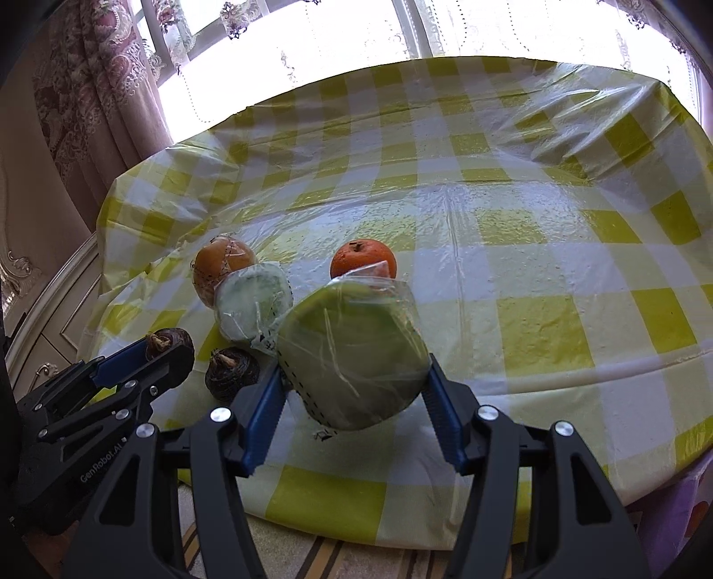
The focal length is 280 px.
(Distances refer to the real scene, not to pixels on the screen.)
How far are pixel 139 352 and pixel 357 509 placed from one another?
0.165 meters

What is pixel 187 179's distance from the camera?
1.461ft

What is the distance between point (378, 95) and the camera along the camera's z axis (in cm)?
43.2

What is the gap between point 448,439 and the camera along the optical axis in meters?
0.075

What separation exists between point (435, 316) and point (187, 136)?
774mm

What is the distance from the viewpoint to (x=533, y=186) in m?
0.240

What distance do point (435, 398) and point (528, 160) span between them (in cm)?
35.8

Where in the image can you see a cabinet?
[49,321]

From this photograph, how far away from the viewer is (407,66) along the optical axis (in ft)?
1.299

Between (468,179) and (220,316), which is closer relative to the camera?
(220,316)

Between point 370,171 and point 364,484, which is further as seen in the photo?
point 370,171

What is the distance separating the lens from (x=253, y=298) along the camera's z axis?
177 mm

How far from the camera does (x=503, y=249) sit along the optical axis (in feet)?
0.617

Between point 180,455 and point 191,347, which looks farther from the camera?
point 191,347

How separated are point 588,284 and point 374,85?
51.1 centimetres

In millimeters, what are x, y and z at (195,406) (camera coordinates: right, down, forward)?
(-117, 83, 164)

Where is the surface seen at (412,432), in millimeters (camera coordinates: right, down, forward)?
(28, 67, 119)

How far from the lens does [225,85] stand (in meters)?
0.485
